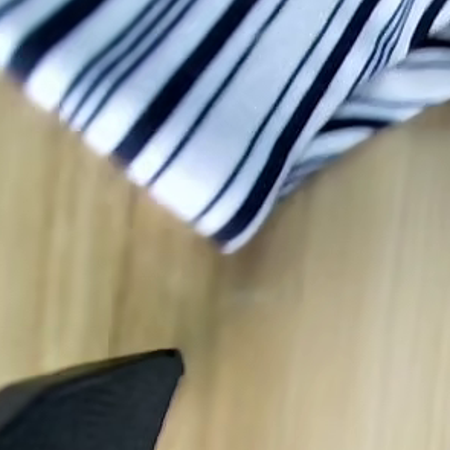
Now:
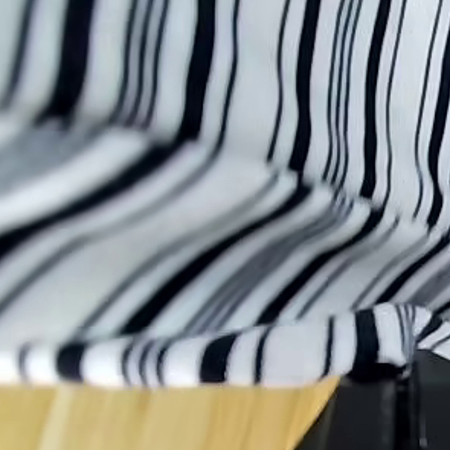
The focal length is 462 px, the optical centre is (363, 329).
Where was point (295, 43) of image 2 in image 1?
out of view
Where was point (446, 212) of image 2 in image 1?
out of view
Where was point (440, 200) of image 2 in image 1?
out of view
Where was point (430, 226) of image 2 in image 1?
out of view
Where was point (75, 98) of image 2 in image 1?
out of view
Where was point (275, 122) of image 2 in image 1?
out of view
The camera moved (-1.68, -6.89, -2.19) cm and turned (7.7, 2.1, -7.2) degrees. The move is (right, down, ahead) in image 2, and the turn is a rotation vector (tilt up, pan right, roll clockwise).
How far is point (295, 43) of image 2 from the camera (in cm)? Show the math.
Same point in image 1: out of view, so can't triangulate
Estimated depth ≈ 11.3 cm
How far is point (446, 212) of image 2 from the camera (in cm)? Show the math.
Same point in image 1: out of view, so can't triangulate
Estimated depth ≈ 13.9 cm
